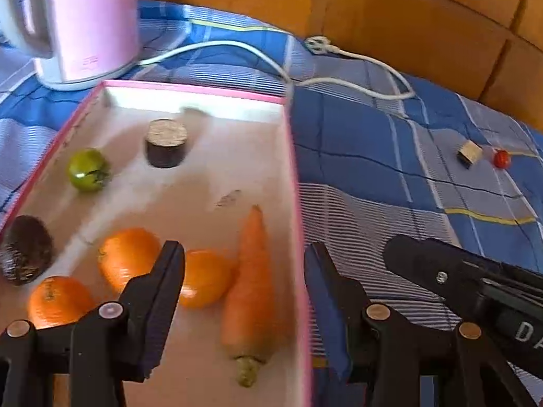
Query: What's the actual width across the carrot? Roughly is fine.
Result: 27 millimeters or so.
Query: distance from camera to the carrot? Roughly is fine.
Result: Approximately 164 millimeters.
